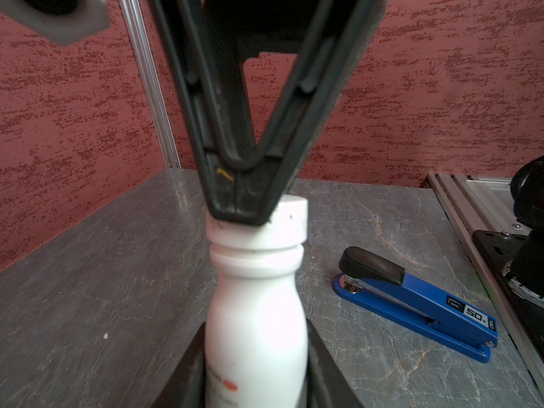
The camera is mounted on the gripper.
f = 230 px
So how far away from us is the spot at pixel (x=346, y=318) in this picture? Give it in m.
0.278 m

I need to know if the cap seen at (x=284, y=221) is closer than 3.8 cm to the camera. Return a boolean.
false

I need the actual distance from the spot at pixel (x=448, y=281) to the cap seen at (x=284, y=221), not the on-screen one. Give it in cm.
34.9 cm

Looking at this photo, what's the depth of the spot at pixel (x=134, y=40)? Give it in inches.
22.7 in

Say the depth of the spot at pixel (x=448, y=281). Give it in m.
0.316 m

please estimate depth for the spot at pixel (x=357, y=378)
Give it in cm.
22.7 cm

